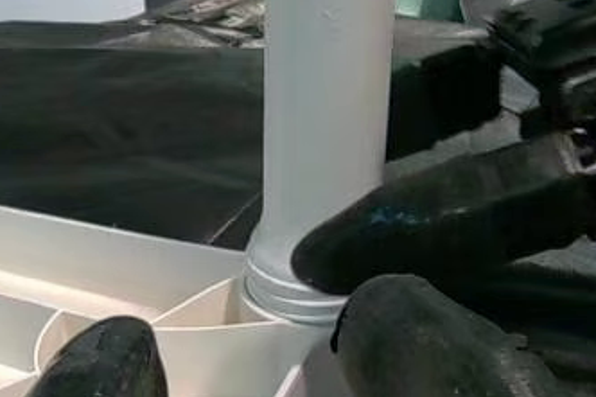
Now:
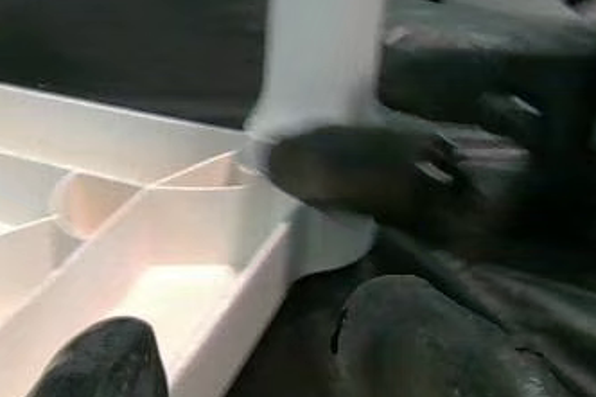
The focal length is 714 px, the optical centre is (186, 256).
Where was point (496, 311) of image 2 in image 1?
out of view
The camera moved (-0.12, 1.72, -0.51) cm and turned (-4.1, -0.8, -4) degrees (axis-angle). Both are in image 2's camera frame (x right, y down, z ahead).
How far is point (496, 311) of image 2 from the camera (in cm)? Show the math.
Match in image 1: out of view, so can't triangulate
Estimated depth ≈ 20.0 cm
